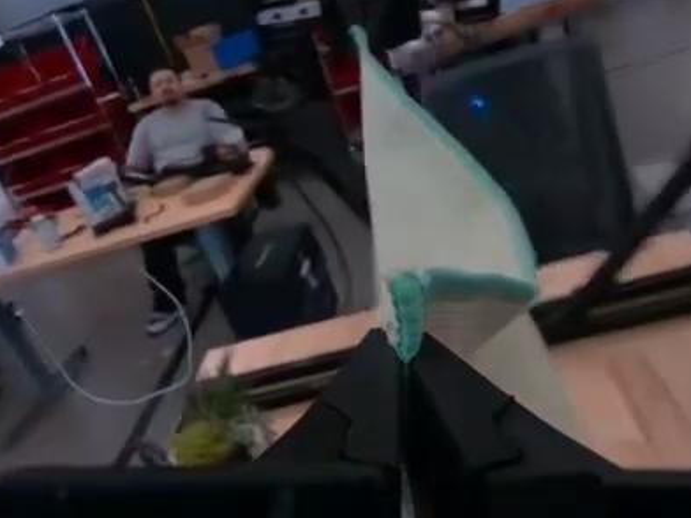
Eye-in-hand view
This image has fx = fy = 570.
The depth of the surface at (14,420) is 3.03 meters.
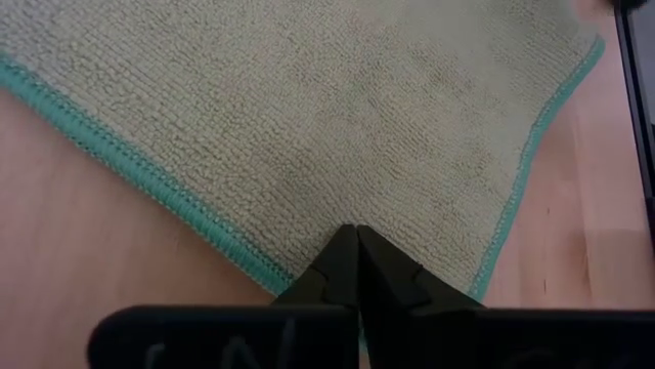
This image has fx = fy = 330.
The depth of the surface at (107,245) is 0.09 meters.
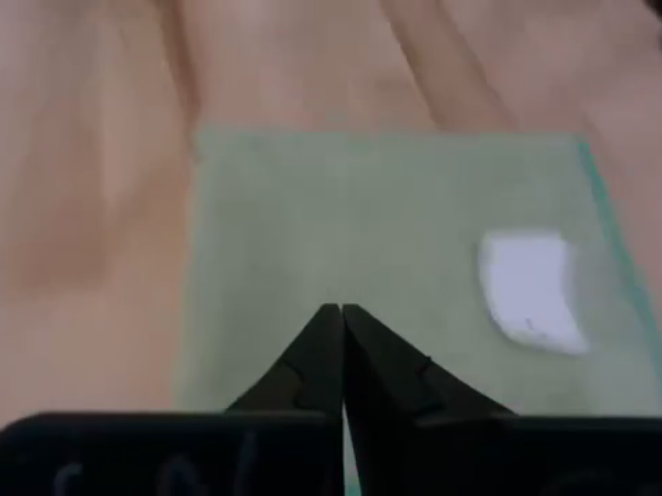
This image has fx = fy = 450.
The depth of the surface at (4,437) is 0.03 meters.
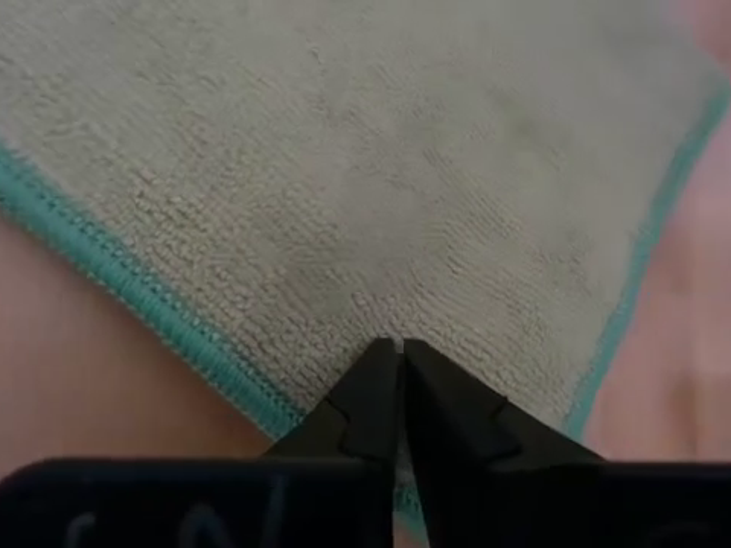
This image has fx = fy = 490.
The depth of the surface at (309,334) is 0.10 meters.
